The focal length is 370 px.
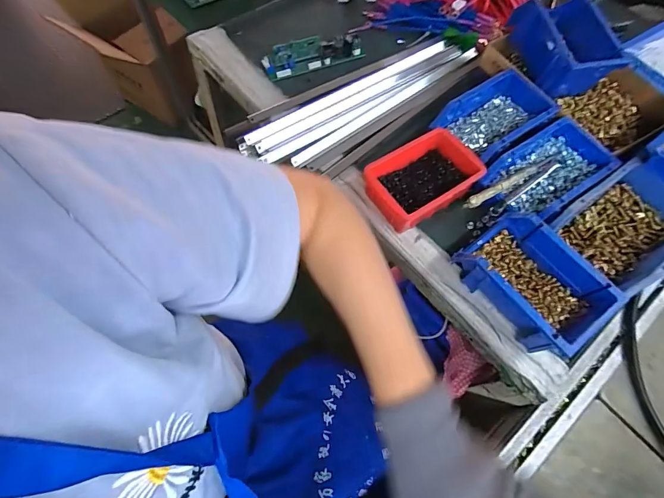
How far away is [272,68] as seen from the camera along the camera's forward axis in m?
0.603

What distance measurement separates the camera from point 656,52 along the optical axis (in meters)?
0.614

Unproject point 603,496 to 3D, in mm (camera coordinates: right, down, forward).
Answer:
(307, 280, 415)

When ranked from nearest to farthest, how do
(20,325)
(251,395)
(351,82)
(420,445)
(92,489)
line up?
(20,325), (92,489), (420,445), (251,395), (351,82)

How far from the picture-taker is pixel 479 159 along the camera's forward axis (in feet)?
1.640

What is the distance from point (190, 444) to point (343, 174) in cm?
41.1

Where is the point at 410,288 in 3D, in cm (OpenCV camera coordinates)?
(14.0, 6.9, 65.1)

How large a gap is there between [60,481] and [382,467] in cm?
46.7

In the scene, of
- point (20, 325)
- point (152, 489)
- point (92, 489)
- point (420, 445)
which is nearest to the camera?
point (20, 325)

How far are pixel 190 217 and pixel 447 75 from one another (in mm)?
587

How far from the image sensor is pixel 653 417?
1.478 ft

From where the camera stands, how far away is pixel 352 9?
2.294 feet

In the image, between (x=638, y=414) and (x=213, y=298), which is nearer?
(x=213, y=298)

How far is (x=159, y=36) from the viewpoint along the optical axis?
1318mm

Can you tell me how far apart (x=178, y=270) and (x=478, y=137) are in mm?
514

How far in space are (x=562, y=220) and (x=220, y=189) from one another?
0.435 m

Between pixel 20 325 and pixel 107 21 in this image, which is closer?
pixel 20 325

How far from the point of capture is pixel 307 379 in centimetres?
53.3

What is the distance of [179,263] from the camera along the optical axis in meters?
0.184

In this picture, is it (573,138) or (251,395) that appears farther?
(573,138)

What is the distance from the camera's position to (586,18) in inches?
22.29

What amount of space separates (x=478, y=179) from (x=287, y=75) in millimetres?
362

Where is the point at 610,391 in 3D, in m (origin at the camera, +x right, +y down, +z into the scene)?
(0.351, 0.179, 0.462)
